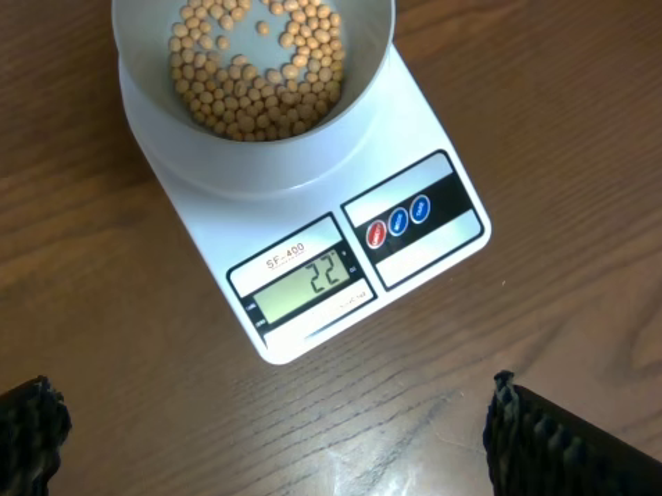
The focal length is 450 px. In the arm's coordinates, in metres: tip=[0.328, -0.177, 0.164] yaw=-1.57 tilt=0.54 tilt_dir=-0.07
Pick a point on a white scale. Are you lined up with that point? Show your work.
White scale: pixel (319, 248)
Spot straight below the gripper: (263, 335)
Offset right in the picture ≈ 0.030 m
Offset up in the picture ≈ 0.048 m
Picture right, in the arm's axes = (cos(yaw), sin(yaw)) = (cos(-1.57), sin(-1.57)) = (0.001, -1.000)
Picture up, in the arm's axes = (-sin(yaw), cos(yaw)) = (1.000, 0.001)
Move = offset right × picture right + offset up × picture up = 0.030 × (0.001, -1.000) + 0.048 × (1.000, 0.001) = (0.048, -0.030) m
Goal = tip + move = (0.328, -0.177) + (0.048, -0.030) = (0.376, -0.207) m
Distance to move = √(0.048² + (-0.030)²) = 0.057 m
Lined up (within 0.02 m)? 0.057 ≥ 0.02, so no
